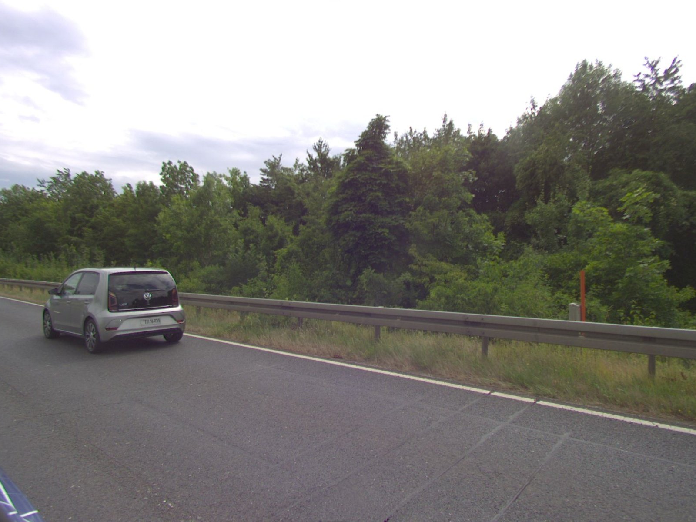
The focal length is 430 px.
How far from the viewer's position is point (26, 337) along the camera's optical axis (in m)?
9.00

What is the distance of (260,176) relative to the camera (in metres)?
33.0

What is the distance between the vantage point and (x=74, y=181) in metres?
43.6

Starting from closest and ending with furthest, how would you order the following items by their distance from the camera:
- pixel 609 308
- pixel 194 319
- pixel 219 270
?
1. pixel 194 319
2. pixel 609 308
3. pixel 219 270

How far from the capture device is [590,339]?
5198 millimetres

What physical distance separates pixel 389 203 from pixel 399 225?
28.4 inches

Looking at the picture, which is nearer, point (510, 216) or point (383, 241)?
point (383, 241)

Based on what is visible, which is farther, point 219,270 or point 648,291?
point 219,270

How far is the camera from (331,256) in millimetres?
16479

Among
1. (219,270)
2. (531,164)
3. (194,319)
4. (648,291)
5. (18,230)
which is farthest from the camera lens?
(18,230)

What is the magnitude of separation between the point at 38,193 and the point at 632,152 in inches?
2246

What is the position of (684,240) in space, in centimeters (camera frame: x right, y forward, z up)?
(1517, 1995, 90)

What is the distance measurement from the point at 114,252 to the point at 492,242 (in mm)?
36925

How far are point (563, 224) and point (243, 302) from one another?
400 inches

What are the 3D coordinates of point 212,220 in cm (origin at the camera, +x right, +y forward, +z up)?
(-554, 1769, 162)

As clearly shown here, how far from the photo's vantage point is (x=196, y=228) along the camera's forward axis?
17.6 metres

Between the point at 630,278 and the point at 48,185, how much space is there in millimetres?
56715

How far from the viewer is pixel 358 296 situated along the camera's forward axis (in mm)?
12063

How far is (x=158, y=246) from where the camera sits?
31796 mm

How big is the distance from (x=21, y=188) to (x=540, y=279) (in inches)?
2660

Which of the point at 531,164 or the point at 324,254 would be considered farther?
the point at 531,164

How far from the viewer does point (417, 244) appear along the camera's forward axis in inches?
483

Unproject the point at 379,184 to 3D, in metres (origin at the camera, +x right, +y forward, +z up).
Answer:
(0.88, 12.19, 2.09)
